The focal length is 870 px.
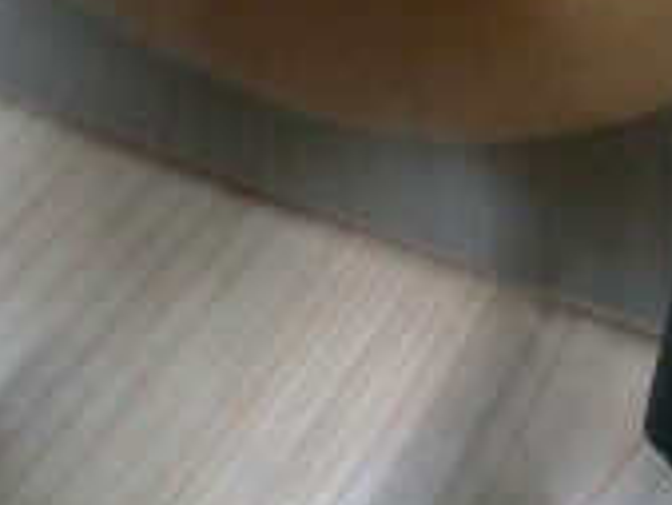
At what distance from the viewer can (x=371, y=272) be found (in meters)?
0.13

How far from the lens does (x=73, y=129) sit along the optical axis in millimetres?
131

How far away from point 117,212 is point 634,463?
0.08 m

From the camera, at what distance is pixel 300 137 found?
0.13 meters

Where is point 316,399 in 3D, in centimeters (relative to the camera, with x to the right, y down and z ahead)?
(-0.3, 2.0, 12.2)

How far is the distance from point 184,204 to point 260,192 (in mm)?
12

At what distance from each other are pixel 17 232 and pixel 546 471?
8.1cm

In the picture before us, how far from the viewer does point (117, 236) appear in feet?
0.41

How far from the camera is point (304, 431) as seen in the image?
11.9cm

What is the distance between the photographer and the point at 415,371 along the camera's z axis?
126 millimetres

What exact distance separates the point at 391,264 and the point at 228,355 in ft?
0.09

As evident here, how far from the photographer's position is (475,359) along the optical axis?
0.13 meters

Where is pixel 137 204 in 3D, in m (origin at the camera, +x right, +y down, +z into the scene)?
(-0.030, -0.007, 0.128)

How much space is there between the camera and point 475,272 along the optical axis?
13.4 cm

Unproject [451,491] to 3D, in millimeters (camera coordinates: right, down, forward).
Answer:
(15, 32, 121)

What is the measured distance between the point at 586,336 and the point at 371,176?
0.04 metres

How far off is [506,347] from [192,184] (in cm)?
5.1

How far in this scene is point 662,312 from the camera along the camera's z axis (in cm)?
13.3
